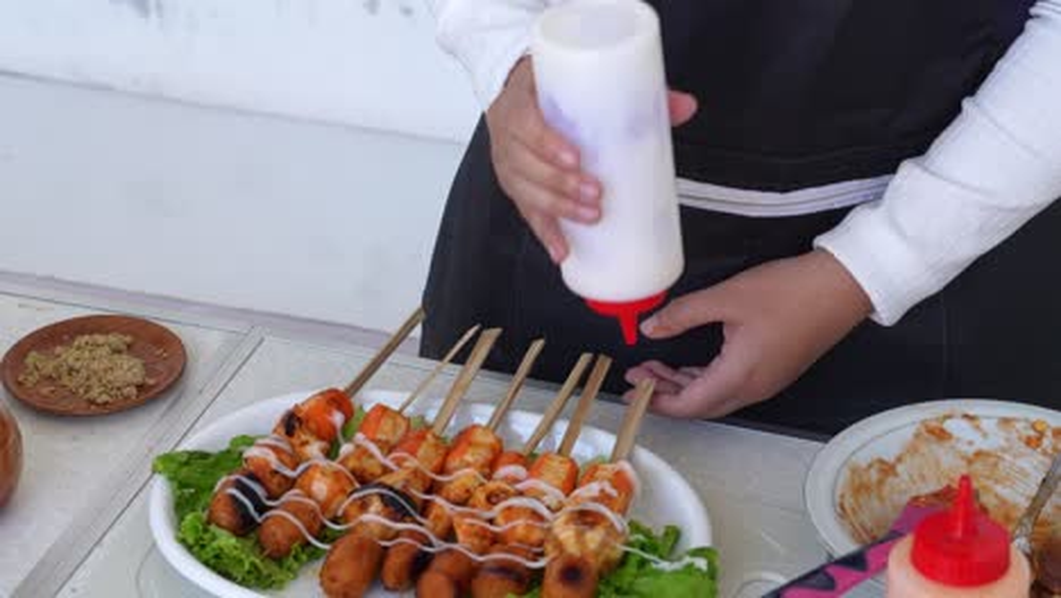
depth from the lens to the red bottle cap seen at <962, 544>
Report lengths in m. Somewhere near 1.01 meters.
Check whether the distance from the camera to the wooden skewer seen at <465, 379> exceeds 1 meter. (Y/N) Y
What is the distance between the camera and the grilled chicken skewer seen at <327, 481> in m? Its depth is about 1.38 meters.
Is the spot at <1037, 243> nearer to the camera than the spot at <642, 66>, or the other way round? Should be the spot at <642, 66>.
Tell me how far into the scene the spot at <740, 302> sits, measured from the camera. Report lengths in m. The camera is 1.46 meters from the spot at <740, 302>.
